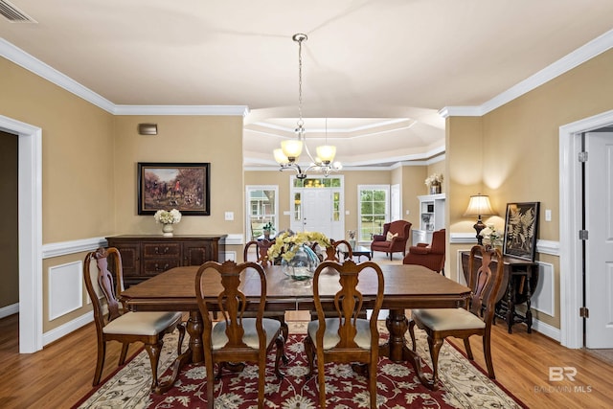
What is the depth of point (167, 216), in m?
4.410
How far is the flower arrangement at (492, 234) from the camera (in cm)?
418.8
